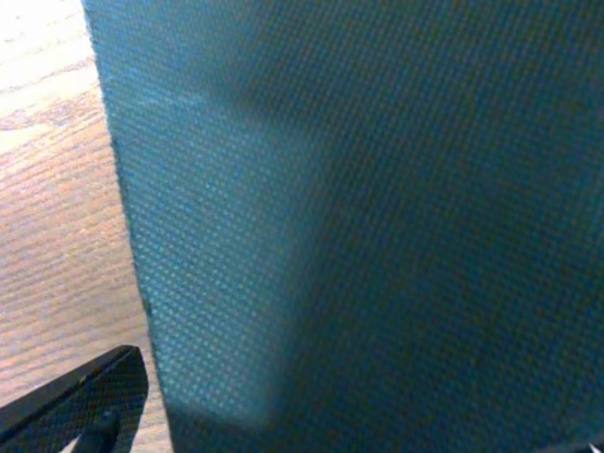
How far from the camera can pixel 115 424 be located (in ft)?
0.305

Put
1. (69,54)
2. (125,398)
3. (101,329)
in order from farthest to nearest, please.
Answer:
(69,54)
(101,329)
(125,398)

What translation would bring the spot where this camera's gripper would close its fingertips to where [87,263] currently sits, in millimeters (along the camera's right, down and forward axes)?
(-88, -20, 67)

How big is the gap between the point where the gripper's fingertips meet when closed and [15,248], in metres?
0.146

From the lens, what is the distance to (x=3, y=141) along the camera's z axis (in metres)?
0.182

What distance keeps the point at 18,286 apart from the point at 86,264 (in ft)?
0.105

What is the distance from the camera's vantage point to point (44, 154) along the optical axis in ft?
0.575

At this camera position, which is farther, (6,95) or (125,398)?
(6,95)

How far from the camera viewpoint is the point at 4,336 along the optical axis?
0.549 ft

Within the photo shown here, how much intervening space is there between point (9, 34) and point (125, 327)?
0.144 m

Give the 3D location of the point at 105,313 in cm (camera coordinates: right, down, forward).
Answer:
(-7.3, 3.3, 15.7)

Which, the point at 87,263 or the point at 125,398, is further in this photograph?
the point at 87,263

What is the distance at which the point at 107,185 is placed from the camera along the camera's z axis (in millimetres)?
165

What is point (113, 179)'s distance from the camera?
16.4 cm

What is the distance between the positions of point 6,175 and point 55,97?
39 millimetres

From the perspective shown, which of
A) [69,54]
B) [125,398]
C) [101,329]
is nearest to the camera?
[125,398]

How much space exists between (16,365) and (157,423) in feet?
0.211

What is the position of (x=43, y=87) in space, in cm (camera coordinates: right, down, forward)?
(-11.0, -5.9, 18.1)

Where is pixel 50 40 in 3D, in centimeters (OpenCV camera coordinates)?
(-10.8, -8.0, 18.3)

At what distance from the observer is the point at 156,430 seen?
145 mm

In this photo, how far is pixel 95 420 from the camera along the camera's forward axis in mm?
85

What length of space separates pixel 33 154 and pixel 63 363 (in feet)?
0.283

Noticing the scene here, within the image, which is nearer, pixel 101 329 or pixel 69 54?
pixel 101 329

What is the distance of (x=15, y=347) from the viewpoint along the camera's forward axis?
6.50 inches
